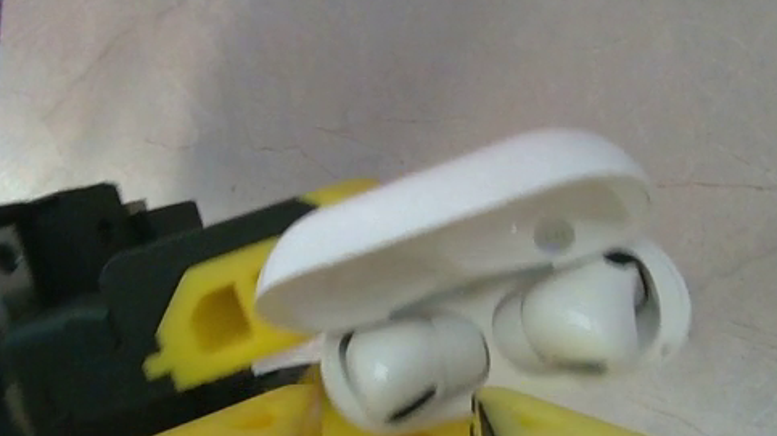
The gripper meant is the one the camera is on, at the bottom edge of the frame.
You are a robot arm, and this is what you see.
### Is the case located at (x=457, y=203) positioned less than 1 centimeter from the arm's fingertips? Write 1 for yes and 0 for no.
0

